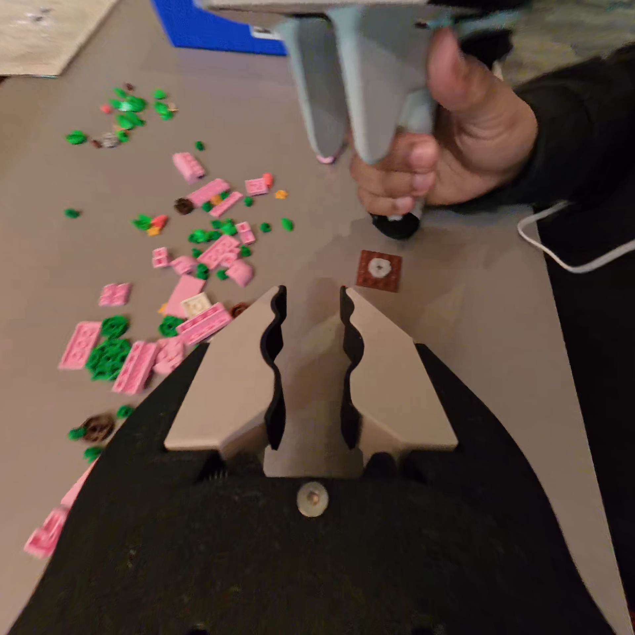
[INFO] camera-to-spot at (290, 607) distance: 0.038m
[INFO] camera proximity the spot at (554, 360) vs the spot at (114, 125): the spot at (554, 360)
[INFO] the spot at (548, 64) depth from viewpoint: 1.681m
